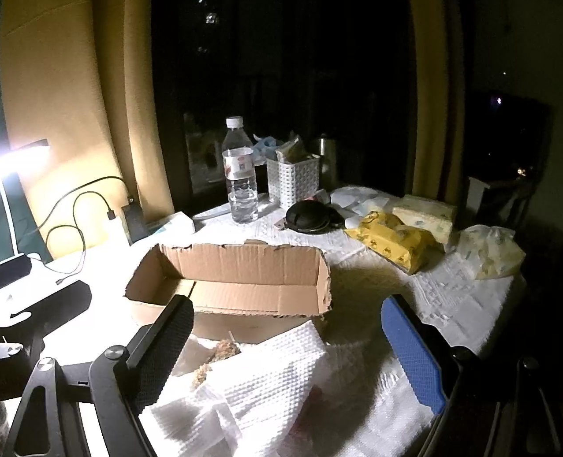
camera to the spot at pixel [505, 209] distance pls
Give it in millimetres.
Somewhere near 1153 millimetres.

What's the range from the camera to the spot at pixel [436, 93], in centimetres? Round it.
Somewhere near 67 centimetres.

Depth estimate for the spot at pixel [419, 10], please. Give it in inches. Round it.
Approximately 22 inches.

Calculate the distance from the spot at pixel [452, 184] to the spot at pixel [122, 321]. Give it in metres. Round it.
Roughly 1.06 metres in a straight line.

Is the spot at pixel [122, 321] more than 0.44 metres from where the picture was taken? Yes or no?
No

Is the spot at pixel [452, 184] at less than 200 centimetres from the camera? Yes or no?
Yes

